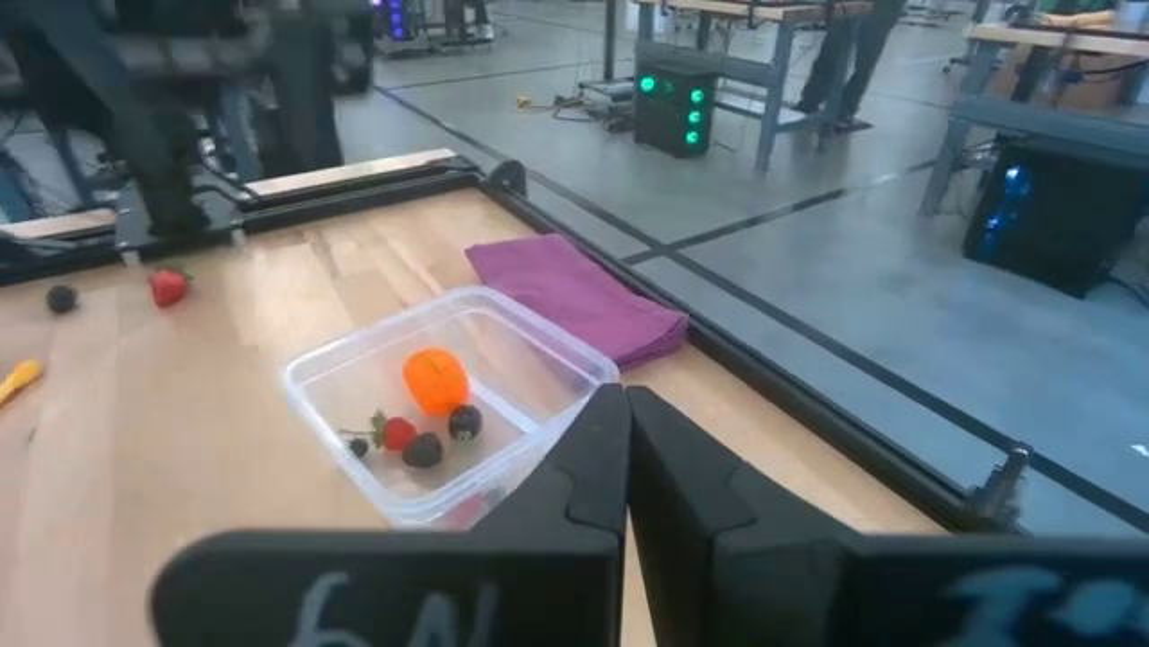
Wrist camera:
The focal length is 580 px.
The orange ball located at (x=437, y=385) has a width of 3.7 centimetres.
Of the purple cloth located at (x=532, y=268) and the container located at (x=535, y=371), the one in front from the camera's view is the container.
